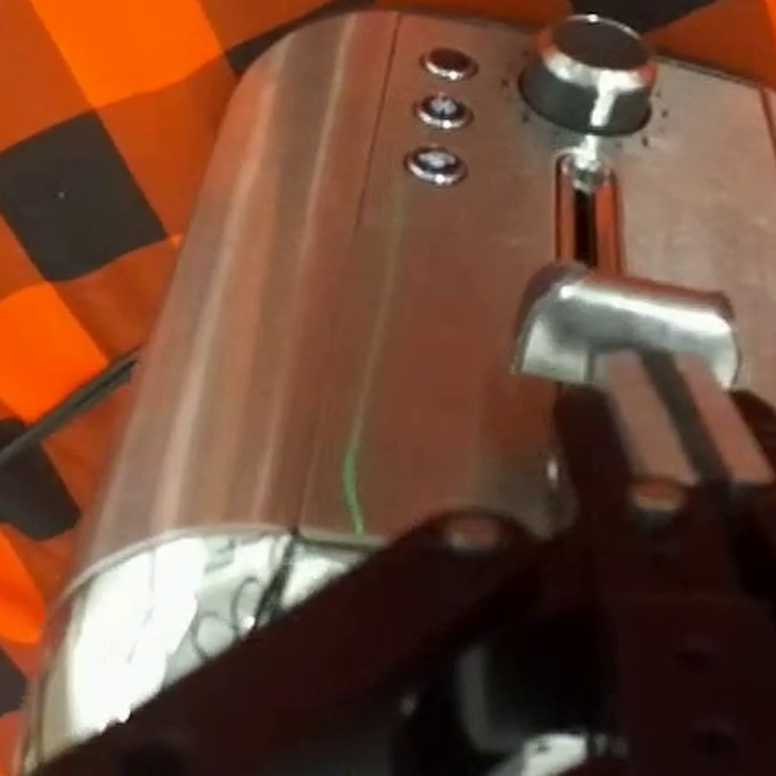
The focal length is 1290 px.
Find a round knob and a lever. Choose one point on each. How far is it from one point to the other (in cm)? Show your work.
Round knob: at (592, 74), depth: about 24.8 cm
Lever: at (625, 314), depth: about 17.7 cm
Difference across the image: about 4.6 cm
Depth difference = 24.8 - 17.7 = 7.1 cm
Straight-line distance = sqrt(difference across the image^2 + depth difference^2) = sqrt(4.6^2 + 7.1^2) = 8.5 cm
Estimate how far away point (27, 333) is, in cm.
36.6
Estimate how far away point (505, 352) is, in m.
0.20
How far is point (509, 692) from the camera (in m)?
0.12
